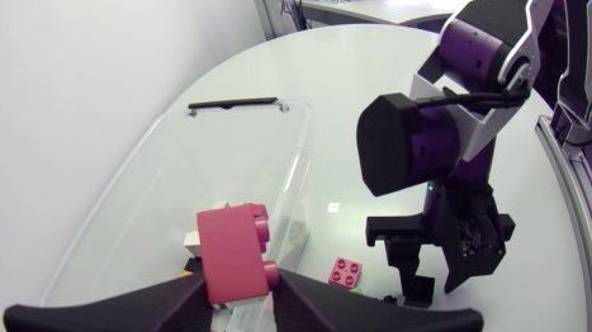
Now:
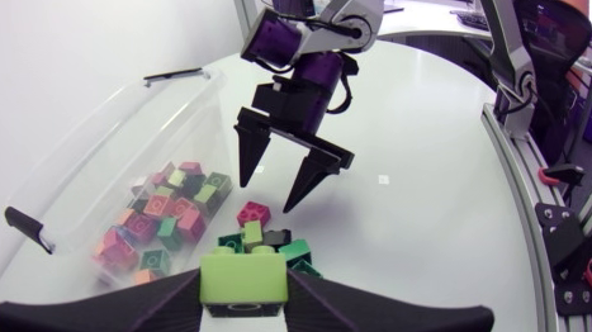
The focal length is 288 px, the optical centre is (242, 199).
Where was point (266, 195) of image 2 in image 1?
[355, 248]
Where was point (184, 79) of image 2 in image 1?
[252, 111]
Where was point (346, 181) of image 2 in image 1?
hidden
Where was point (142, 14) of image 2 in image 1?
[151, 12]
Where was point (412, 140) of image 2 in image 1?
hidden
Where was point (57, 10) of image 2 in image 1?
[52, 17]
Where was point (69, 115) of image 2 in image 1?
[81, 143]
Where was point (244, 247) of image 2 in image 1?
hidden
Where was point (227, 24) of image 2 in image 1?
[239, 15]
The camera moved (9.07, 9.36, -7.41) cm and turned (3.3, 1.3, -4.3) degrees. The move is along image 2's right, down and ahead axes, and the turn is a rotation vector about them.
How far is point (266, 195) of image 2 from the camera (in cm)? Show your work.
Same point in image 1: (355, 248)
Lens distortion: too large to triangulate
Depth by eye ≈ 41.5 cm
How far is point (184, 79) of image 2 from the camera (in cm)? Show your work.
Same point in image 1: (252, 111)
Lens distortion: too large to triangulate
Depth by eye ≈ 36.8 cm
